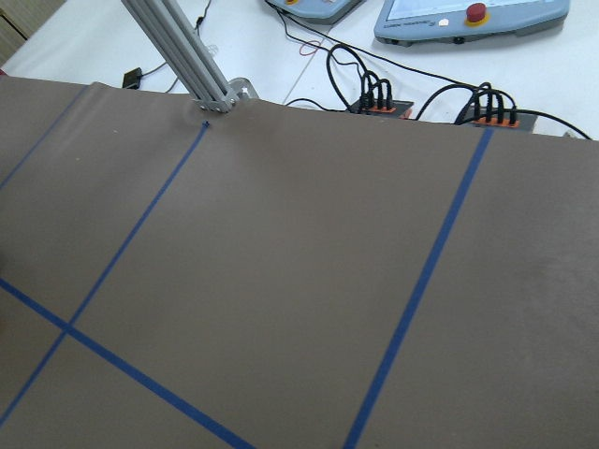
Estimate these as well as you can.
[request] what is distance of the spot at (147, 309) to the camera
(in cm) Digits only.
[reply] 52.4
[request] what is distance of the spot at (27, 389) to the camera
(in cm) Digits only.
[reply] 52.5
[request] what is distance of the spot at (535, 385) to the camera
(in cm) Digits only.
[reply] 34.0
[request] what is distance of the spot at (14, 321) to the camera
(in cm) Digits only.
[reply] 59.9
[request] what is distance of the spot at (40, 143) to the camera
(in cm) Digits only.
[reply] 83.7
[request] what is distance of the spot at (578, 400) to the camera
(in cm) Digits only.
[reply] 32.6
